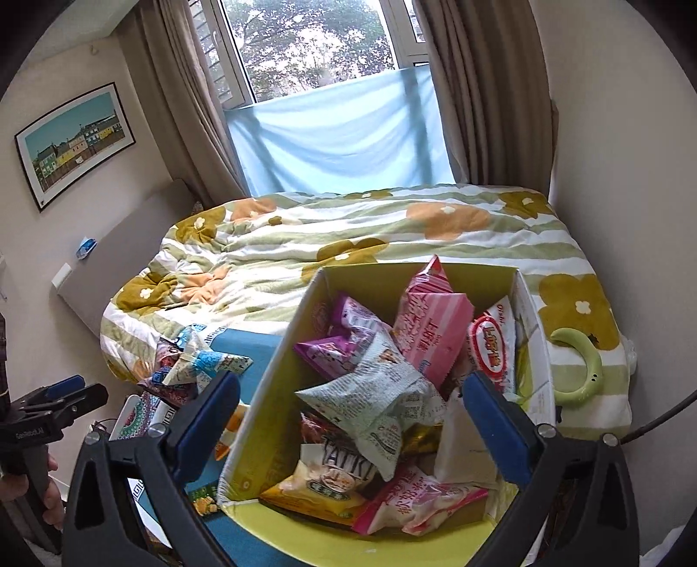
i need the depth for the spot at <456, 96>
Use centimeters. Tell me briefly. Depth: 89.2 cm.
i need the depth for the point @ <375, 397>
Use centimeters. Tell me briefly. Depth: 21.6 cm.
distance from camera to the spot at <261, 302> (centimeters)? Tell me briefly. 85.8 cm or so.
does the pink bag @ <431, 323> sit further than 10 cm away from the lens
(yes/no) Yes.
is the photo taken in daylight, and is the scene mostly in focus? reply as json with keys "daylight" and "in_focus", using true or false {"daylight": true, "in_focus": true}
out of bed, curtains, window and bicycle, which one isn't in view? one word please bicycle
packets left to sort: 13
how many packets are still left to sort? 13 packets
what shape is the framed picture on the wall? a rectangle
